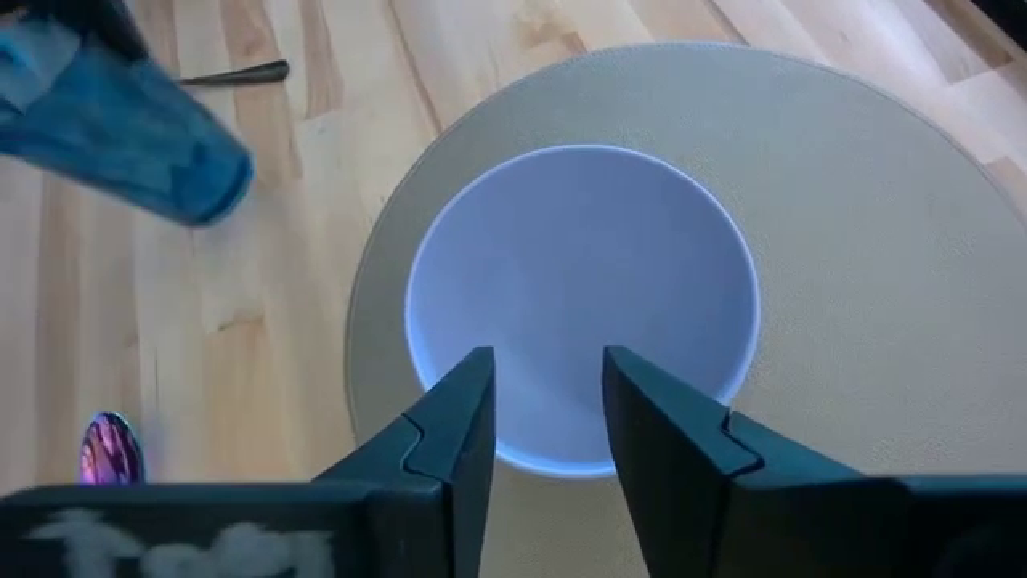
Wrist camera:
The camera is 28.6 cm above the table.
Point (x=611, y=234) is 3.6 cm above the table.
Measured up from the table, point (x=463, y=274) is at 5.3 cm.
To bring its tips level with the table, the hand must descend 17.7 cm.
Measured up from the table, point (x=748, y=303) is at 7.4 cm.
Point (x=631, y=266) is 2.4 cm above the table.
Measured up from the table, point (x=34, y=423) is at 0.0 cm.
